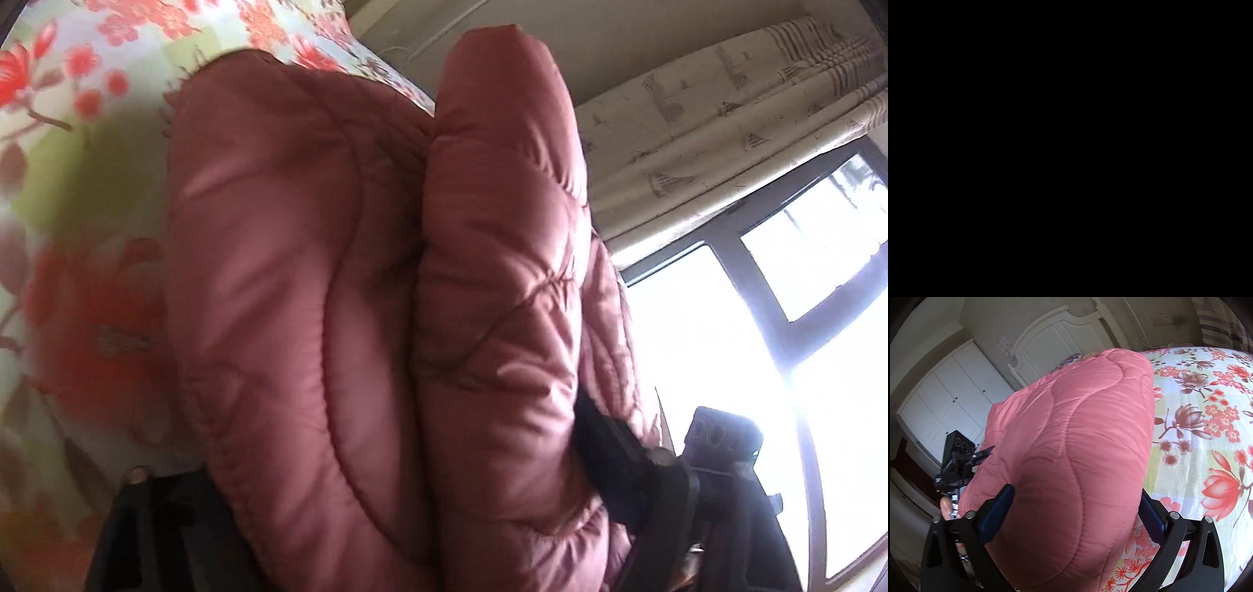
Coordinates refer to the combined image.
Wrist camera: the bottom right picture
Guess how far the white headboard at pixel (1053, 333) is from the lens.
1.01 m
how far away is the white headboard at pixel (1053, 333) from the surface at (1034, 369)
0.62 m
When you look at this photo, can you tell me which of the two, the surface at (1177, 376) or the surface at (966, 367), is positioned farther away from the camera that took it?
The surface at (966, 367)
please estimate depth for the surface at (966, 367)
1.50 m
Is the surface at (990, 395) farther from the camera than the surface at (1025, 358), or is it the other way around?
The surface at (990, 395)
